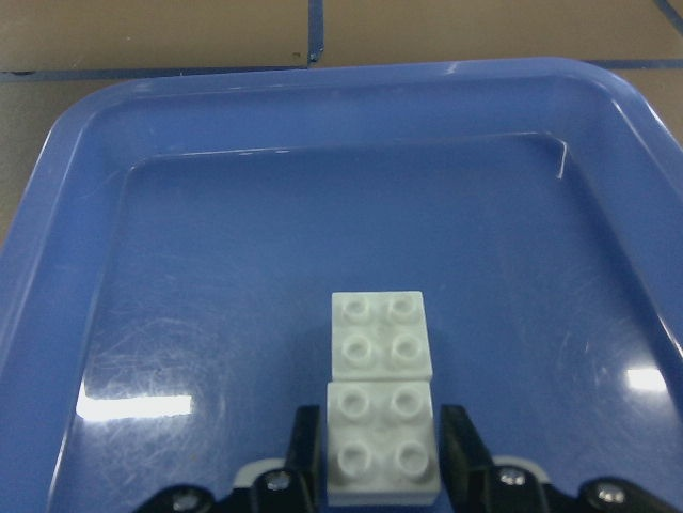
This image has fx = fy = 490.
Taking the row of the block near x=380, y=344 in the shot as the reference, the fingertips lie below it.
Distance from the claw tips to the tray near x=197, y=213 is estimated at 12.7 cm.
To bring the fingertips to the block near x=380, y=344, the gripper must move 0.0 cm to the left, 3.0 cm up and 0.4 cm forward.
